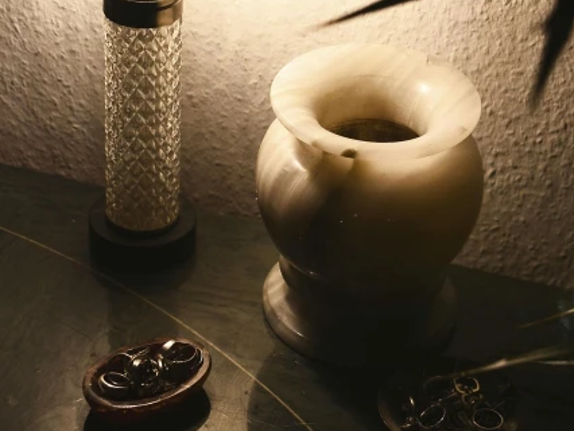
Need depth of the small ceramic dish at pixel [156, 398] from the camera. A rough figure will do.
1139 mm

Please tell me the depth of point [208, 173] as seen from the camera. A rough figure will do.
1367 mm

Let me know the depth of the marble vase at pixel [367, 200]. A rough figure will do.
1133 mm

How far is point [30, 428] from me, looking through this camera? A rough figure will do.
1138 mm

